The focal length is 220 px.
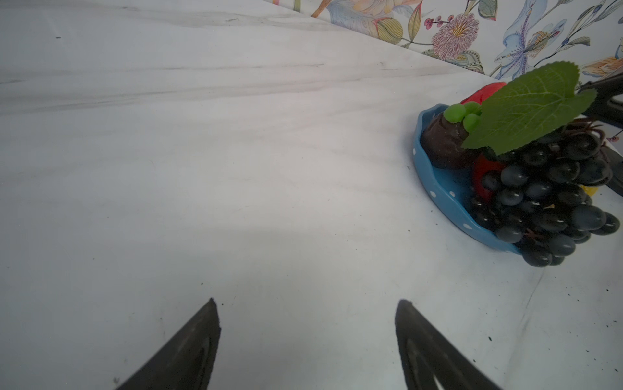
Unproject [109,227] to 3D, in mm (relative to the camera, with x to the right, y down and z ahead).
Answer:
(-129, 23, 141)

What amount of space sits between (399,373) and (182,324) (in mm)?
145

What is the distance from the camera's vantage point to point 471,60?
1.613 ft

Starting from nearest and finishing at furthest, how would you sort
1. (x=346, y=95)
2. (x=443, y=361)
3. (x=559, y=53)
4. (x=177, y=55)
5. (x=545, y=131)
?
(x=443, y=361), (x=545, y=131), (x=177, y=55), (x=346, y=95), (x=559, y=53)

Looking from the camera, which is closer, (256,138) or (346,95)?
(256,138)

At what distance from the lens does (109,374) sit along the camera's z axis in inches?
4.38

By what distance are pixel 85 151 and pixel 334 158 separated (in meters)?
0.20

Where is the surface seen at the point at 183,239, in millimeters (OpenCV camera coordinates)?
(-86, 32, 150)

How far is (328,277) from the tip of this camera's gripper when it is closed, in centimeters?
7.4

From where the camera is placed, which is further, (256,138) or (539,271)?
(539,271)

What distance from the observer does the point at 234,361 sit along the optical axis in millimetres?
128

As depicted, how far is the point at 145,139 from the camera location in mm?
177

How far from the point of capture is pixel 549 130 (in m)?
0.15

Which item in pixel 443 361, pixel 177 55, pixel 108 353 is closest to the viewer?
pixel 443 361

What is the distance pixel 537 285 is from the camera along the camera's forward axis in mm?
225

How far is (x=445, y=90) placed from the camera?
1.249 ft

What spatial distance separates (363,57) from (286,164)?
0.842 feet

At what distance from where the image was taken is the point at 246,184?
7.26 inches

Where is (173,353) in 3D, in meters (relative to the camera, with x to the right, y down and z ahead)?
(-0.041, 0.047, 0.066)

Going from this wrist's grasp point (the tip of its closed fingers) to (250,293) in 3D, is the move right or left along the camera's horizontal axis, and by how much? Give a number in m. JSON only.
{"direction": "left", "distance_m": 0.039}

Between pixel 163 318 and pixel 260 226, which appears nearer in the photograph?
pixel 163 318

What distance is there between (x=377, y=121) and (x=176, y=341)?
10.85 inches

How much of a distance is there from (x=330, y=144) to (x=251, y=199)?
10.4 centimetres

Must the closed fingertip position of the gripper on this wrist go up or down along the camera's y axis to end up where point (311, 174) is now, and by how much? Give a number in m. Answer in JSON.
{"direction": "up", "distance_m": 0.064}

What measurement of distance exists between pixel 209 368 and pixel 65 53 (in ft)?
0.90

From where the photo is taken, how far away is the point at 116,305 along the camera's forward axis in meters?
0.12

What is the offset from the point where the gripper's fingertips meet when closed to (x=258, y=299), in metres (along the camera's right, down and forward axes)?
(-0.034, 0.018, 0.051)
